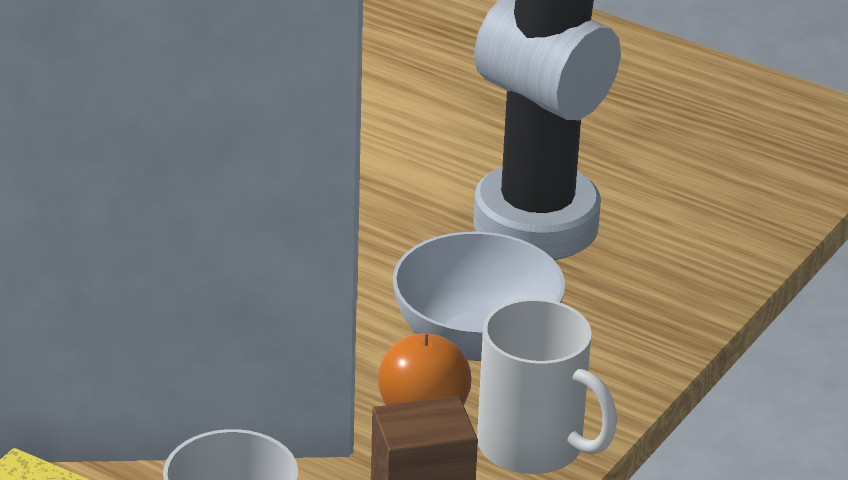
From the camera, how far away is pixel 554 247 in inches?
80.72

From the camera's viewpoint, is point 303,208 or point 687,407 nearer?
point 303,208

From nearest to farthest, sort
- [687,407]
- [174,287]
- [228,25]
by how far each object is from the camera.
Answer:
[228,25] < [174,287] < [687,407]

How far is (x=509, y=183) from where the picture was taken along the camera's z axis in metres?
2.055

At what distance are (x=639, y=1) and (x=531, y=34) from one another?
7.430 ft

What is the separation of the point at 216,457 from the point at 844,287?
6.474 feet

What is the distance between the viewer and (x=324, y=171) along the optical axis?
67.29 inches

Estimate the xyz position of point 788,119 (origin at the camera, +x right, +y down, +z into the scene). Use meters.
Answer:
(0.321, -0.106, 2.250)

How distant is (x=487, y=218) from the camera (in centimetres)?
205.8

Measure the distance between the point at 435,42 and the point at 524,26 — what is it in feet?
1.235

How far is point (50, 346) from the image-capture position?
1.777 meters

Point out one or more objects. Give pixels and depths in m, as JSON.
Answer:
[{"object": "mug", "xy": [538, 394], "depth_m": 1.801}]

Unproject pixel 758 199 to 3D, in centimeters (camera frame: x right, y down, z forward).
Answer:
(28.1, -3.4, 214.5)

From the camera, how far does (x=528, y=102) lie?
6.563 feet

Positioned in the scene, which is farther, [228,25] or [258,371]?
[258,371]

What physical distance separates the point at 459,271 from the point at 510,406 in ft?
0.707

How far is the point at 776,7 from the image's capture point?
4203mm

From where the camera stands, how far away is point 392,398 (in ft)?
6.092
